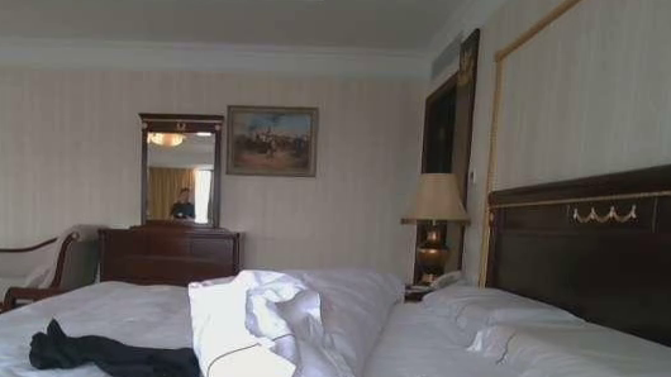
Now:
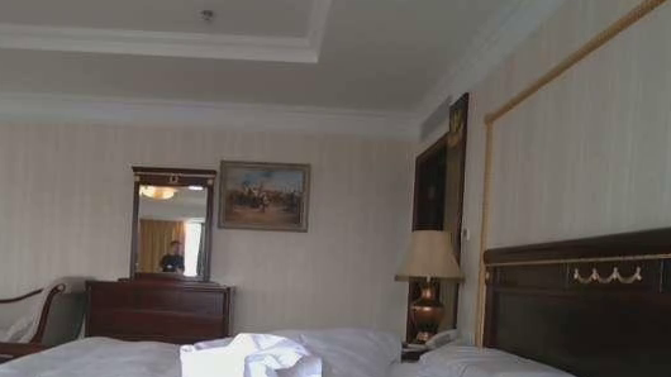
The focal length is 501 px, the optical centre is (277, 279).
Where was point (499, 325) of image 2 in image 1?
[501, 266]
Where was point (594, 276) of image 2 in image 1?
[592, 215]
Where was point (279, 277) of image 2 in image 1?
[288, 223]
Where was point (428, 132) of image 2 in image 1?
[439, 71]
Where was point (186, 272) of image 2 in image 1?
[197, 219]
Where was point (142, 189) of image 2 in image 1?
[150, 136]
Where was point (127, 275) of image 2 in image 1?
[138, 222]
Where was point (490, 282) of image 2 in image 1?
[494, 224]
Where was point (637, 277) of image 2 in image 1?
[632, 215]
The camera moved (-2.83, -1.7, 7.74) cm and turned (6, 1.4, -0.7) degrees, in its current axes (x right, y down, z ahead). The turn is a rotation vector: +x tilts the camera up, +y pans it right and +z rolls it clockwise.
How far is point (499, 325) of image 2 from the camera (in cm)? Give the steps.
Same point in image 1: (501, 266)
Lens distortion: small
With the camera's turn undone = (501, 266) rotated by (-6, -1.4, 0.7) degrees = (487, 321)
Disparity in x = 487 − 499 = -12 px
Pixels from centre = 487 − 277 = 210 px
Depth = (focal length × move right − pixels from centre × move ahead) / disparity = (501 × (-2.83) − 210 × 7.74) / (-12) = (-1417.83 − 1625.4) / (-12) = -3043.23 / (-12) = 253.6 cm
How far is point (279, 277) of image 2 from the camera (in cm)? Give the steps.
Same point in image 1: (288, 223)
Lens distortion: small
With the camera's turn undone = (288, 223) rotated by (-6, -1.4, 0.7) degrees = (276, 276)
Disparity in x = 276 − 279 = -3 px, too small to triangulate
Estimated depth ≈ 445.7 cm
